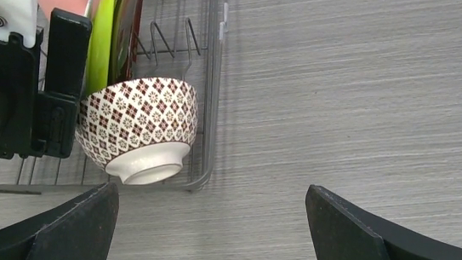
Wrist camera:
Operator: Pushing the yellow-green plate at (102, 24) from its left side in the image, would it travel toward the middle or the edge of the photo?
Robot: The middle
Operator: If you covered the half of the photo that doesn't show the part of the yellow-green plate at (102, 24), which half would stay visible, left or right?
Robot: Left
